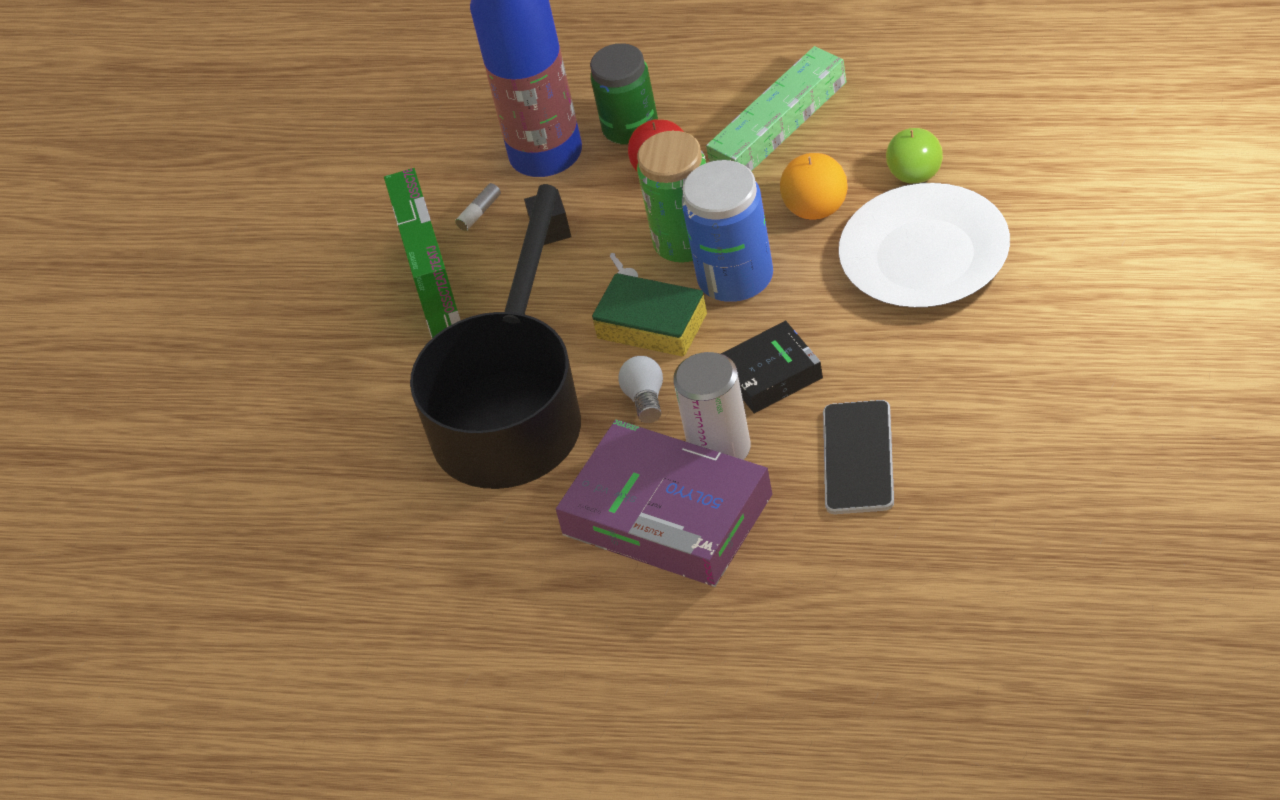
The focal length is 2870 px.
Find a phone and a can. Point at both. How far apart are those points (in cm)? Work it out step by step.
Phone: at (858, 457), depth ≈ 298.5 cm
Can: at (712, 404), depth ≈ 292.7 cm
Offset across the image ≈ 16.3 cm
Depth offset = 298.5 − 292.7 = 5.8 cm
Distance = √(offset across the image² + depth offset²) = √(16.3² + 5.8²) = 17.3 cm
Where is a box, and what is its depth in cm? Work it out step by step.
Position in the image: (422, 250)
Edges: (399, 172), (445, 327)
Size in the image = √((445 − 399)² + (327 − 172)²) = 162 px
True size ≈ 18.9 cm
Distance = focal length × true size ÷ size in the image = 2870 × 18.9 ÷ 162 = 334.8 cm
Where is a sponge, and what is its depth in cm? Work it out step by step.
Position in the image: (649, 314)
Edges: (599, 303), (700, 325)
Size in the image = √((700 − 599)² + (325 − 303)²) = 103 px
True size ≈ 11.4 cm
Distance = focal length × true size ÷ size in the image = 2870 × 11.4 ÷ 103 = 317.7 cm
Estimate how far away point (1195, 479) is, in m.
2.910
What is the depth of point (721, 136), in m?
3.288
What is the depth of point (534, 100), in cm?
325.5
